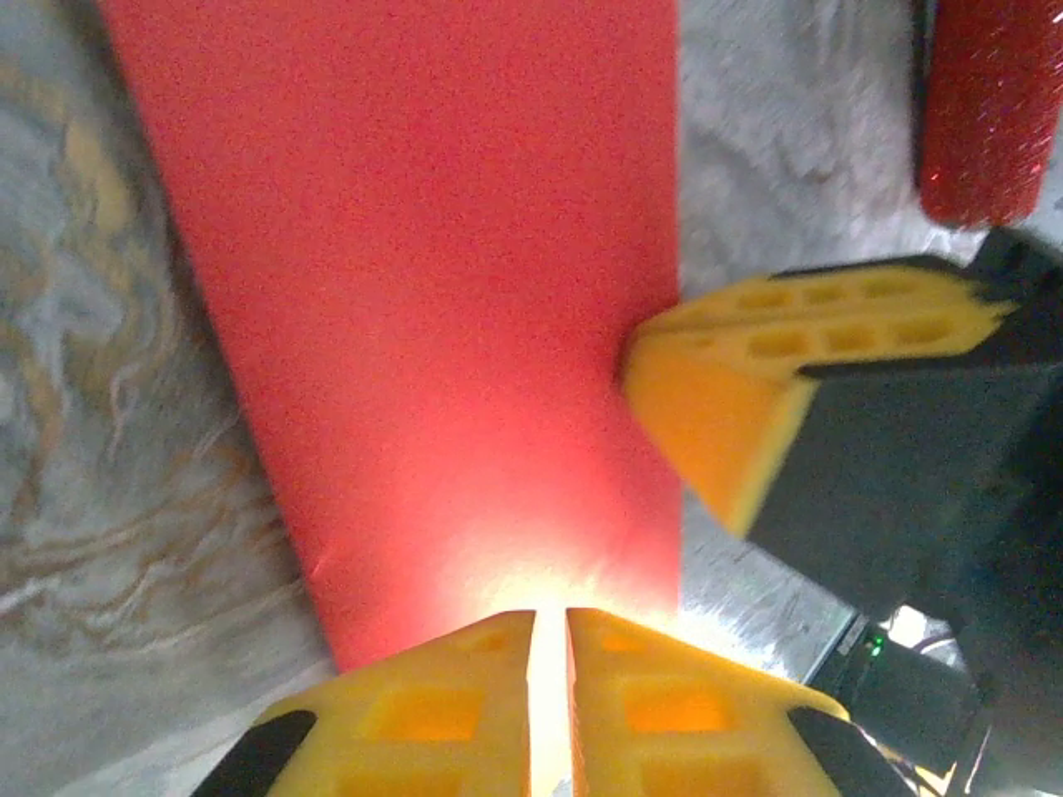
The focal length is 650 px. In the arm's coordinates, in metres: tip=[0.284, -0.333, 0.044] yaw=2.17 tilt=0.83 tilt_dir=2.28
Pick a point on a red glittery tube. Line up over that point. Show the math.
Red glittery tube: at (994, 90)
Going straight down, the gripper lands at: (427, 566)
Gap right in the image ≈ 0.207 m
Gap up in the image ≈ 0.084 m
Image right, in the arm's axes = (cos(yaw), sin(yaw)) = (cos(2.17), sin(2.17)) = (-0.564, 0.826)
Image up, in the arm's axes = (-sin(yaw), cos(yaw)) = (-0.826, -0.564)
Move = gap right × image right + gap up × image up = 0.207 × (-0.564, 0.826) + 0.084 × (-0.826, -0.564) = (-0.186, 0.124) m
New position = tip + move = (0.284, -0.333) + (-0.186, 0.124) = (0.098, -0.209) m
Length of the move = √((-0.186)² + 0.124²) = 0.224 m
Lined up already (within 0.02 m)? 0.224 ≥ 0.02, so no
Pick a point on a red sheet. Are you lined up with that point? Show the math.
Red sheet: at (422, 190)
Going straight down, the gripper lands at: (427, 566)
Gap right in the image ≈ 0.003 m
Gap up in the image ≈ 0.061 m
Image right, in the arm's axes = (cos(yaw), sin(yaw)) = (cos(2.17), sin(2.17)) = (-0.564, 0.826)
Image up, in the arm's axes = (-sin(yaw), cos(yaw)) = (-0.826, -0.564)
Move = gap right × image right + gap up × image up = 0.003 × (-0.564, 0.826) + 0.061 × (-0.826, -0.564) = (-0.052, -0.032) m
New position = tip + move = (0.284, -0.333) + (-0.052, -0.032) = (0.232, -0.365) m
Length of the move = √((-0.052)² + (-0.032)²) = 0.061 m
Lined up (within 0.02 m)? 0.061 ≥ 0.02, so no
